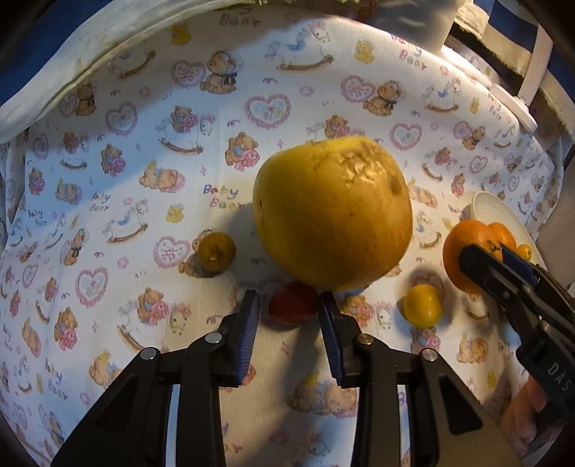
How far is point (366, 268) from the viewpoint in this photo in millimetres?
89

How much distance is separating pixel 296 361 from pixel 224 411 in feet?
0.168

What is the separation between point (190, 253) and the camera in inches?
5.52

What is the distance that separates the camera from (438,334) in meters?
0.124

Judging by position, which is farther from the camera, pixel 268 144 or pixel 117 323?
pixel 268 144

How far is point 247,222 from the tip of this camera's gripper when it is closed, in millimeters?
63

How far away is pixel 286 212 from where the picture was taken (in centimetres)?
8.8

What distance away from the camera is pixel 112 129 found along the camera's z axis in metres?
0.132

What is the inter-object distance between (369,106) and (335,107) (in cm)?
3.0

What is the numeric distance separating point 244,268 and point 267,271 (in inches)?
0.57

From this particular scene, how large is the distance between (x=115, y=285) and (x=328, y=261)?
0.142 meters

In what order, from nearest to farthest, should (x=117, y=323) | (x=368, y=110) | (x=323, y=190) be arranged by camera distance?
1. (x=323, y=190)
2. (x=117, y=323)
3. (x=368, y=110)

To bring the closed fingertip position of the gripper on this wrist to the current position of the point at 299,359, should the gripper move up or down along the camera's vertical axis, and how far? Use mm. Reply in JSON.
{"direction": "down", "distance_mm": 33}

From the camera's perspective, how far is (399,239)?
3.46 inches

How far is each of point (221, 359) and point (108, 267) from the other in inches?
4.86

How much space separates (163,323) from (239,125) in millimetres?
157

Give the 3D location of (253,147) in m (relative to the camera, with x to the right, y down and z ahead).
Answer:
(-0.028, -0.080, 0.177)

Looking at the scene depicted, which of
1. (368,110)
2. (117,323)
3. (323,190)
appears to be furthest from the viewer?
(368,110)

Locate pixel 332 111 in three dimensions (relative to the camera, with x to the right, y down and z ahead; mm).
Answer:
(38, -105, 157)

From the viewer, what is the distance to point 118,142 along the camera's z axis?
143 mm

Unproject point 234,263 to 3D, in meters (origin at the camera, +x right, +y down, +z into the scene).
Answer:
(-0.033, 0.015, 0.140)

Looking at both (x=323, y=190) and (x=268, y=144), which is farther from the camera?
(x=268, y=144)

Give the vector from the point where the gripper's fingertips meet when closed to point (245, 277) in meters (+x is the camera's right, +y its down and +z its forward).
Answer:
(-0.025, -0.011, 0.006)

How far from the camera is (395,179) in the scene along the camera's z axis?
86 mm

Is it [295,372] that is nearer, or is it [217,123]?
[295,372]

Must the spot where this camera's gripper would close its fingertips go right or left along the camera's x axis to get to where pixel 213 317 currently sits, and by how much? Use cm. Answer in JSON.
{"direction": "left", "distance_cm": 4.3}

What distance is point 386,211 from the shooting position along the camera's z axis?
0.266 feet
